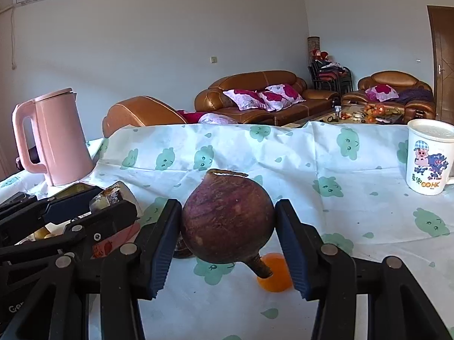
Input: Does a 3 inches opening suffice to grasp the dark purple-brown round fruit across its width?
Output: yes
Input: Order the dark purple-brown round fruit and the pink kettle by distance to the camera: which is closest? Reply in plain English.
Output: The dark purple-brown round fruit is closer to the camera.
